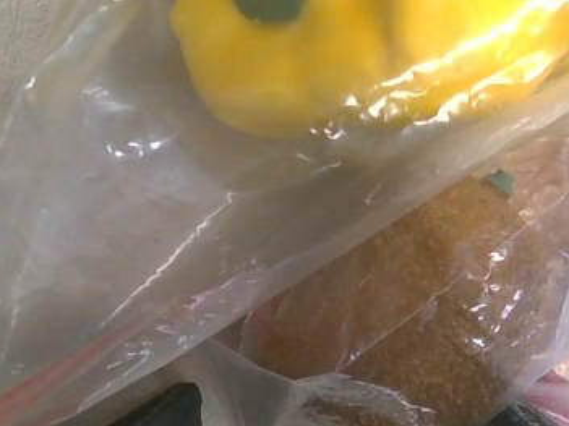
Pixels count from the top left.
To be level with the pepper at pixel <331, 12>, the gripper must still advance 3.2 centimeters.
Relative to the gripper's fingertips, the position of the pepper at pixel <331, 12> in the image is higher.
